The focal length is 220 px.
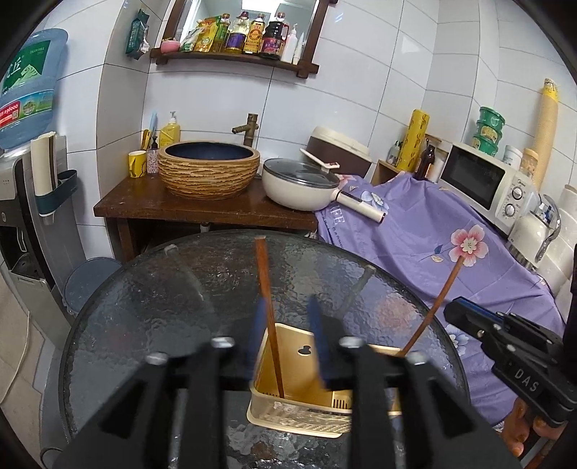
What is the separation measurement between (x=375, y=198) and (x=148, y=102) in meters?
1.11

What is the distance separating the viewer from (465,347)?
47.4 centimetres

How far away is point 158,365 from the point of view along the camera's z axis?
2.41 inches

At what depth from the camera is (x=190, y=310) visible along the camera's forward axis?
35.5cm

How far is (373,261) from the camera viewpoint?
74.2 centimetres

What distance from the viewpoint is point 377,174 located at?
47.12 inches

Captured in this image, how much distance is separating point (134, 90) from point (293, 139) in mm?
813

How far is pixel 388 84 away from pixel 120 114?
1313 millimetres

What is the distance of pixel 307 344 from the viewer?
0.20 m

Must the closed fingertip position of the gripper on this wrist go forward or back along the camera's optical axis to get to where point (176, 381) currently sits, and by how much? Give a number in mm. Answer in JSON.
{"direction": "back", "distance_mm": 70}

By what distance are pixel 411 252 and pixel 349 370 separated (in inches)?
30.31

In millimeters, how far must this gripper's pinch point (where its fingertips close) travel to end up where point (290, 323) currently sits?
275

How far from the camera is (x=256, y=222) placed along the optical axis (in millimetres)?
699

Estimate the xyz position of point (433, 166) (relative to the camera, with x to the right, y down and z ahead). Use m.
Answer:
(0.713, -0.378, 0.866)

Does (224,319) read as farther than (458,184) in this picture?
No

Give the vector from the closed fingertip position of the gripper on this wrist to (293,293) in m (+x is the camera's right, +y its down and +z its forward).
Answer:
(0.011, 0.067, 0.319)

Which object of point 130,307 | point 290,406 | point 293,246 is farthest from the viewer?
point 293,246

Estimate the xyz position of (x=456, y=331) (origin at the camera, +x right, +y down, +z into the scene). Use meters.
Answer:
(0.541, 0.282, 0.515)

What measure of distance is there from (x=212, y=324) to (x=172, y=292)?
0.11 meters

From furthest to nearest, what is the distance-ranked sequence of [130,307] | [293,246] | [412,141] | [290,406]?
1. [412,141]
2. [293,246]
3. [130,307]
4. [290,406]

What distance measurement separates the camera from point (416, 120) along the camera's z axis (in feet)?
2.89

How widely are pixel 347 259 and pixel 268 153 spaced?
71.7 centimetres

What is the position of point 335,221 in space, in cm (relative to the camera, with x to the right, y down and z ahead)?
(17.1, -8.0, 77.9)

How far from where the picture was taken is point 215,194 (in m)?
0.69

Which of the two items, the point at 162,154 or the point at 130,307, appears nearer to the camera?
the point at 130,307

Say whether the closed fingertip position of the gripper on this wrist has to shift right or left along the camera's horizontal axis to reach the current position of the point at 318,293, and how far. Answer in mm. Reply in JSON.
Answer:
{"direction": "right", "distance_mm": 65}
